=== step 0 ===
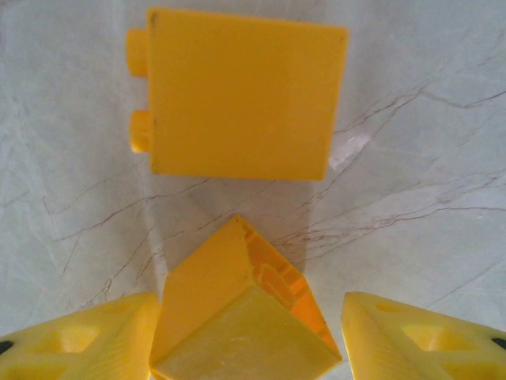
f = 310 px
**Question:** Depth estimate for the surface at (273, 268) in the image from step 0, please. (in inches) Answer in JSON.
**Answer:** {"result_in": 3.0}

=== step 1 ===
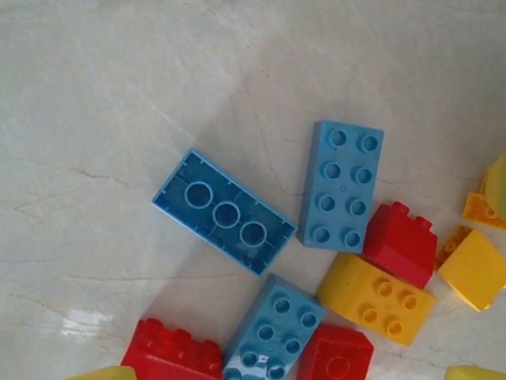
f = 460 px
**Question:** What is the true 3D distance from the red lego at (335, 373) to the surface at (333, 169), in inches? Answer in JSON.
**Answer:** {"result_in": 4.2}

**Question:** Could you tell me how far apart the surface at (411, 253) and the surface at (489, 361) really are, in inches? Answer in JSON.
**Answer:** {"result_in": 4.3}

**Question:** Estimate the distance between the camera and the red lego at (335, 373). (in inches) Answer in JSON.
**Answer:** {"result_in": 9.2}

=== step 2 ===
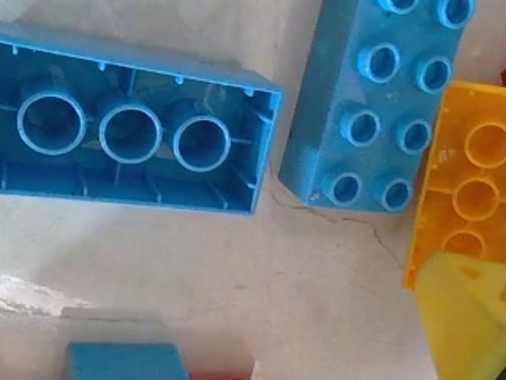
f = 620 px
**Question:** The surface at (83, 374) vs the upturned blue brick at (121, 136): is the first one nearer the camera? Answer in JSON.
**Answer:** {"result": false}

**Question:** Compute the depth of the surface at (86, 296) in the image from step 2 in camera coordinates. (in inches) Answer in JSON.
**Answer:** {"result_in": 6.7}

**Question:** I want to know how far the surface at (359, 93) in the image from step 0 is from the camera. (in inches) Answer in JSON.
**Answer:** {"result_in": 3.1}

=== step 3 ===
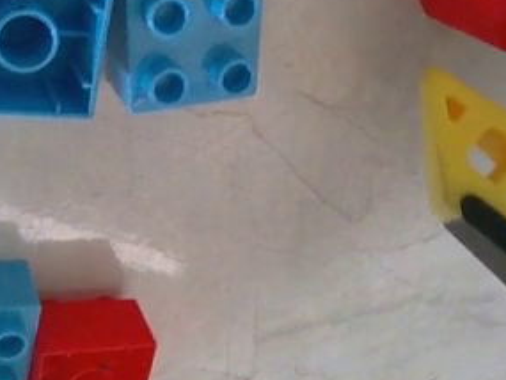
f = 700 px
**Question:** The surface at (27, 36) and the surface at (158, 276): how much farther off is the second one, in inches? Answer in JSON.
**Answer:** {"result_in": 2.8}

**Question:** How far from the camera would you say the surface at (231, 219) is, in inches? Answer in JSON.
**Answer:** {"result_in": 8.2}

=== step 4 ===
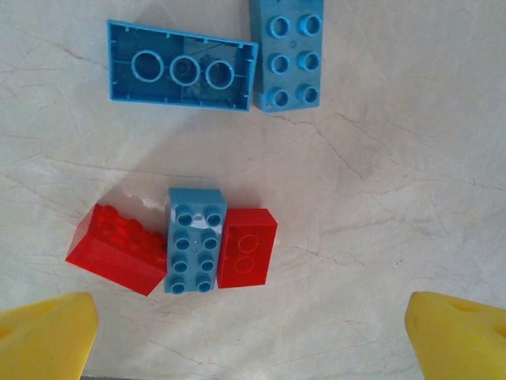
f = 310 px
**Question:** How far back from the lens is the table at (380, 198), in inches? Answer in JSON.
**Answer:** {"result_in": 9.2}

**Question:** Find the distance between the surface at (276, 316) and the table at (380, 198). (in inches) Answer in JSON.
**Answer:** {"result_in": 5.0}

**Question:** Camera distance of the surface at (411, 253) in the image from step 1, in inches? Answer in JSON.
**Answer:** {"result_in": 8.8}

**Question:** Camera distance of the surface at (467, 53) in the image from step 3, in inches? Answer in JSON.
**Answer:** {"result_in": 8.5}

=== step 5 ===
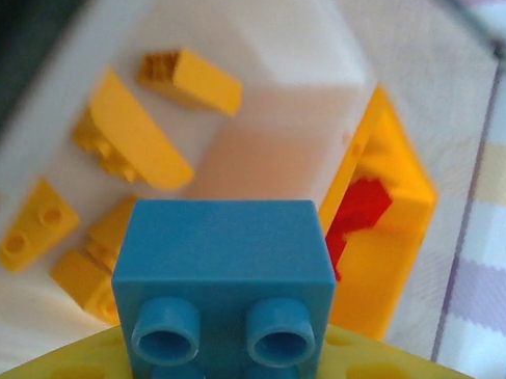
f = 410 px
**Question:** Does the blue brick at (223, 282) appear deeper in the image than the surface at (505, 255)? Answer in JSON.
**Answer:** {"result": false}

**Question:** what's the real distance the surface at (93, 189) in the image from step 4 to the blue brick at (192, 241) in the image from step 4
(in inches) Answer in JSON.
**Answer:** {"result_in": 2.4}

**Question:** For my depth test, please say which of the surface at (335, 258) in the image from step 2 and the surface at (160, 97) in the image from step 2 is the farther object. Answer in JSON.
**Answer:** {"result": "surface at (335, 258) in the image from step 2"}

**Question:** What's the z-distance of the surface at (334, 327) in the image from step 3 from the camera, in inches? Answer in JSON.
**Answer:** {"result_in": 10.0}

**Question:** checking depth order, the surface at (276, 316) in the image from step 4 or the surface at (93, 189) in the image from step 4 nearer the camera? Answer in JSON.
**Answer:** {"result": "surface at (93, 189) in the image from step 4"}

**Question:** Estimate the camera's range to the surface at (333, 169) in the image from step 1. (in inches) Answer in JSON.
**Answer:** {"result_in": 8.8}

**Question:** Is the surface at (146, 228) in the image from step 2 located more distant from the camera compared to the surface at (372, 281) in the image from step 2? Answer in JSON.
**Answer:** {"result": false}

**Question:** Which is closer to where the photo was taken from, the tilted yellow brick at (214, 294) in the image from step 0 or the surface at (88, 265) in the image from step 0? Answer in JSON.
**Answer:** {"result": "tilted yellow brick at (214, 294) in the image from step 0"}

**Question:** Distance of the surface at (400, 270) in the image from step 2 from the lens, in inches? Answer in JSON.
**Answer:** {"result_in": 8.1}

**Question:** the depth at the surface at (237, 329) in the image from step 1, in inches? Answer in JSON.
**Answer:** {"result_in": 9.8}

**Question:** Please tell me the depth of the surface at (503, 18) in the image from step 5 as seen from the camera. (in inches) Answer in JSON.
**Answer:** {"result_in": 18.6}

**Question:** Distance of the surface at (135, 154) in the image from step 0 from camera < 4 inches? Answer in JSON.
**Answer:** {"result": true}

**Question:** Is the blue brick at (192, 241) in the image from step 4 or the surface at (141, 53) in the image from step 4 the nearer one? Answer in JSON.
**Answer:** {"result": "surface at (141, 53) in the image from step 4"}

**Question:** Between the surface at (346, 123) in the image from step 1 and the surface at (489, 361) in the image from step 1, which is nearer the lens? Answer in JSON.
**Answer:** {"result": "surface at (346, 123) in the image from step 1"}

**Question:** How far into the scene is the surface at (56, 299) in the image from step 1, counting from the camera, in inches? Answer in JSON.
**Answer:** {"result_in": 9.4}

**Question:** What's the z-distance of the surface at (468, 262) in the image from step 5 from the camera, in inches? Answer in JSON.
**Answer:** {"result_in": 24.8}

